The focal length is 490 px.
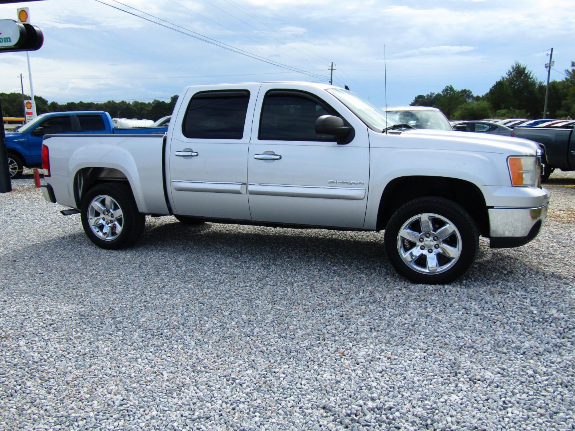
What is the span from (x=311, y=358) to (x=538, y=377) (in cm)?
144

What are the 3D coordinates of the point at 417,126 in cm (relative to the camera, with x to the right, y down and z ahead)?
(244, -168, 916)

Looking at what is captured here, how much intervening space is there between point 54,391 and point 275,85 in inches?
144

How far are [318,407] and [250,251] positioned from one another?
3.31m

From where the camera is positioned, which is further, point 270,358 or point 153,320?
point 153,320

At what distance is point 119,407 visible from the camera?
2.78 meters

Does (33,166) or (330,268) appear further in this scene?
(33,166)

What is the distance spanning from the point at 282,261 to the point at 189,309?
1566 millimetres

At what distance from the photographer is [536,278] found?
482 centimetres

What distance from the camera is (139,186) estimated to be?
575 cm

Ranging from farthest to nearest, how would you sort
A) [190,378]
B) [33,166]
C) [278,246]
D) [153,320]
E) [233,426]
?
[33,166] > [278,246] > [153,320] > [190,378] > [233,426]

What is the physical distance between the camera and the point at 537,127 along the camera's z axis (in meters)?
12.2

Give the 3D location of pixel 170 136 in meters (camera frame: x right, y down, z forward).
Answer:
(-1.34, -0.91, 5.59)

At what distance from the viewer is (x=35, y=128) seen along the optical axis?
14.0 meters

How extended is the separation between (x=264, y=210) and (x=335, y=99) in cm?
138

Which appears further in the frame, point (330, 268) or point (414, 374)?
point (330, 268)

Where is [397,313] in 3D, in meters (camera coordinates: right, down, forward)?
(0.92, 0.82, 4.03)

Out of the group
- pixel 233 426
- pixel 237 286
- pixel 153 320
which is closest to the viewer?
pixel 233 426

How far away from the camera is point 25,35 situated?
393 centimetres

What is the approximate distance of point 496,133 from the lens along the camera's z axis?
1544cm

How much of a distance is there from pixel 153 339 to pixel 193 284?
47.2 inches

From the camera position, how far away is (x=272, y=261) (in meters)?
5.51

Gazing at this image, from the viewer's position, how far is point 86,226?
243 inches
